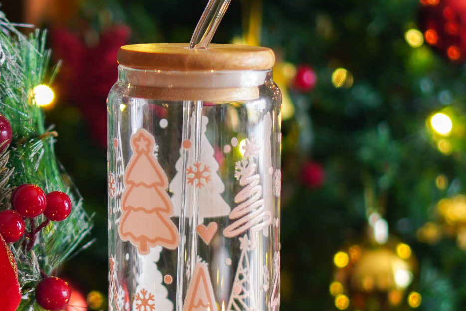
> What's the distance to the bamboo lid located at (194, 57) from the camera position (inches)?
It's roughly 19.3 inches from the lens.
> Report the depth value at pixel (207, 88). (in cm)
Roughly 49.6 centimetres from the viewpoint.
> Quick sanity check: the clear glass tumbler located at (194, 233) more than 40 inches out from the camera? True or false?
False
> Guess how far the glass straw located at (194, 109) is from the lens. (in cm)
I'd estimate 50.7 centimetres.
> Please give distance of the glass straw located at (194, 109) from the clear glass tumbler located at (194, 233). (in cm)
5.2 centimetres or so.
